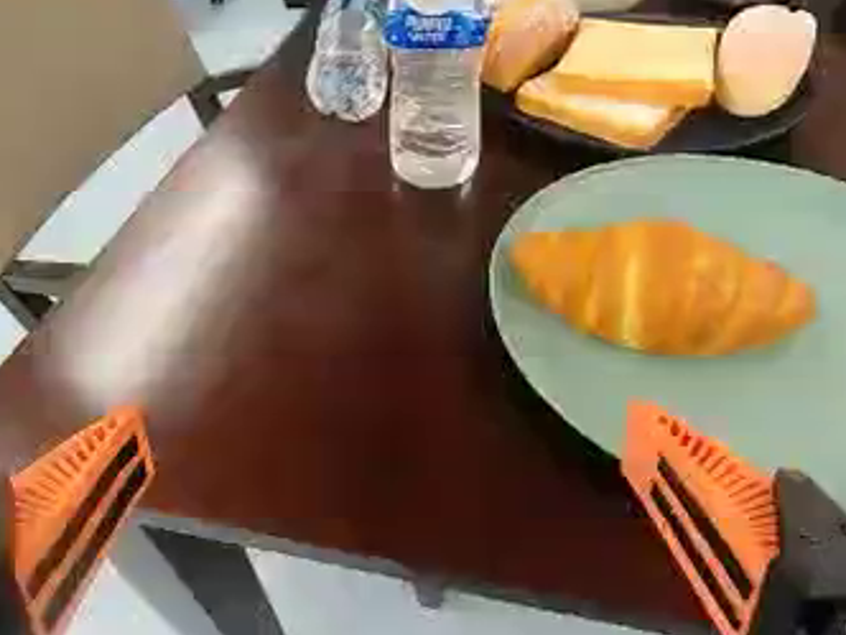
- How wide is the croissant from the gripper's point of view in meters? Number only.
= 0.065
